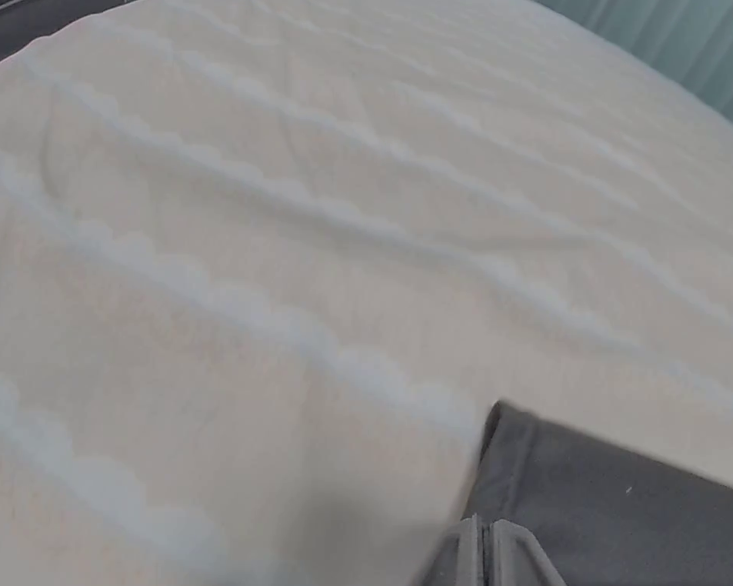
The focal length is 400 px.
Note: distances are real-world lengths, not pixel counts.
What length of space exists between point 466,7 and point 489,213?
58.9 cm

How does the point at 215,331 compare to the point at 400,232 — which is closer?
the point at 215,331

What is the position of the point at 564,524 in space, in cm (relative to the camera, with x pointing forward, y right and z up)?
(11.5, 6.6, -8.2)

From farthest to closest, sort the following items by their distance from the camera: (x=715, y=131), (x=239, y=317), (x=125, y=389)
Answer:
(x=715, y=131) → (x=239, y=317) → (x=125, y=389)

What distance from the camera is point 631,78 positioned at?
0.604m

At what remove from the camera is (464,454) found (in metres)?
0.130

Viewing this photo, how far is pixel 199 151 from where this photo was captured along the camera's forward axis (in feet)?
0.703

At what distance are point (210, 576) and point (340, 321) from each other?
9.6 cm

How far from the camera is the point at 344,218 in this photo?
19.7cm

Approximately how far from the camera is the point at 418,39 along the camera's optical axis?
40.2 centimetres

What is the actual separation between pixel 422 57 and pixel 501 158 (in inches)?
6.81

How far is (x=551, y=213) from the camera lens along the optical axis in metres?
0.233

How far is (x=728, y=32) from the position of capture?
2.687 feet

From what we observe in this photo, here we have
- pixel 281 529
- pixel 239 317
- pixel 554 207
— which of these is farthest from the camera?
pixel 554 207

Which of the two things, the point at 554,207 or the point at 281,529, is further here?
the point at 554,207

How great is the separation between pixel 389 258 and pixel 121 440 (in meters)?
0.125

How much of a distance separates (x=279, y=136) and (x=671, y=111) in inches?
27.34

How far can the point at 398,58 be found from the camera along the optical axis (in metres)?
0.351

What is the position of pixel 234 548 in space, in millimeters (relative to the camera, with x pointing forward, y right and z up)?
(103, -41, -70)

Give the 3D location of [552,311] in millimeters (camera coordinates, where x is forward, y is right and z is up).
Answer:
(177, 88, -8)

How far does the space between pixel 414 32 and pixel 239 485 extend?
468 mm

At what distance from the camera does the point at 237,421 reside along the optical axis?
0.416ft

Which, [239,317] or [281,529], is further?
[239,317]
